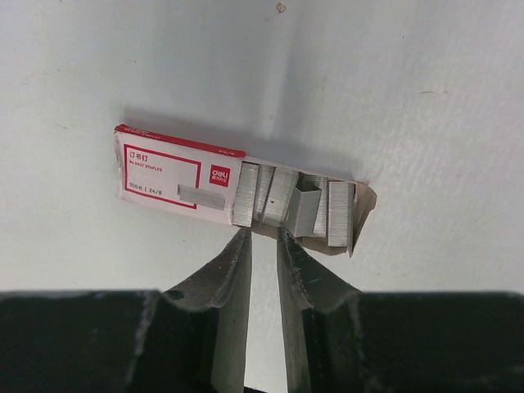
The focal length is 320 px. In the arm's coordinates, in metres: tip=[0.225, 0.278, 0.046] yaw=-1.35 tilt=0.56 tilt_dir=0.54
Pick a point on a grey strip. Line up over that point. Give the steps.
Grey strip: pixel (190, 194)
Where the gripper would land: (271, 215)
Error right in the image: about -0.042 m
Error up in the image: about 0.011 m
Image right, in the arm's axes = (cos(yaw), sin(yaw)) = (cos(-1.35), sin(-1.35)) = (0.219, -0.976)
Image up, in the arm's axes = (-sin(yaw), cos(yaw)) = (0.976, 0.219)
Move = error right * image right + error up * image up = -0.042 * (0.219, -0.976) + 0.011 * (0.976, 0.219) = (0.002, 0.043) m
Goal = tip + move = (0.225, 0.278) + (0.002, 0.043) = (0.227, 0.321) m
Distance to move = sqrt(0.002^2 + 0.043^2) = 0.043 m
Already lined up (within 0.02 m)? 0.043 >= 0.02, so no
